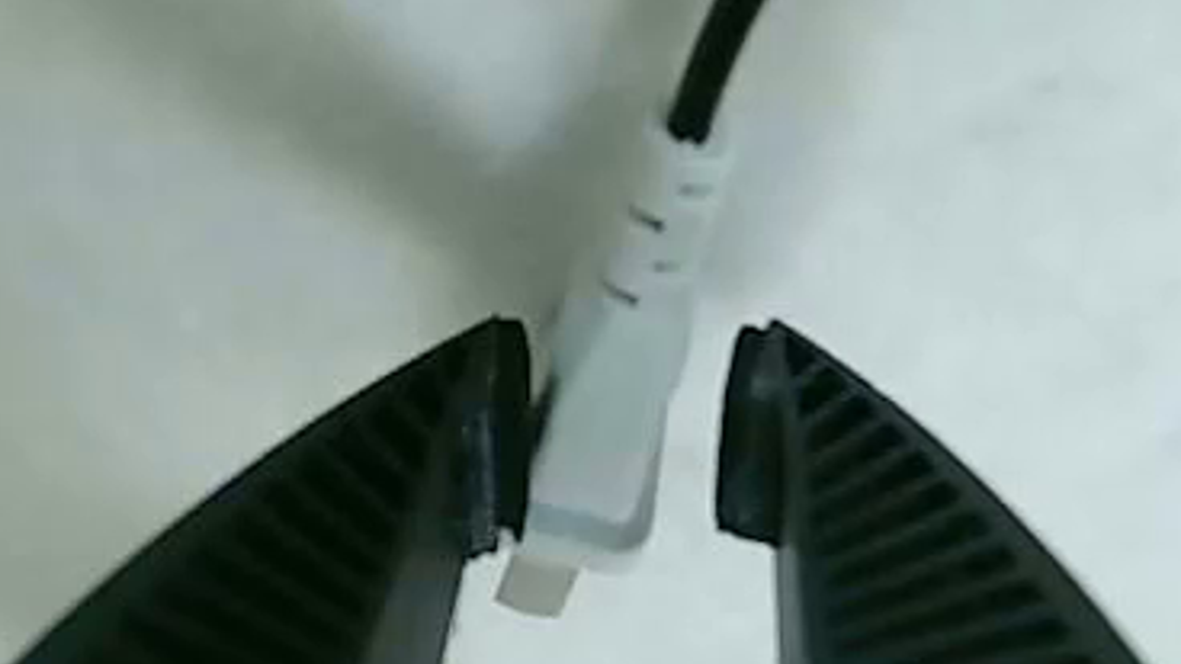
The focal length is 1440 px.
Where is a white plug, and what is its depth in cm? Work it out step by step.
Location: (624, 325)
Opposite edges: (550, 358), (675, 385)
Span in the image = sqrt((675 - 550)^2 + (385 - 358)^2) = 128 px
Actual span ≈ 1.1 cm
Depth = focal length * actual span / span in the image = 1440 * 1.1 / 128 = 12.4 cm
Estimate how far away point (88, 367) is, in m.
0.15
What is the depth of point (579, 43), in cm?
11.1
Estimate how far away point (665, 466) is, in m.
0.15
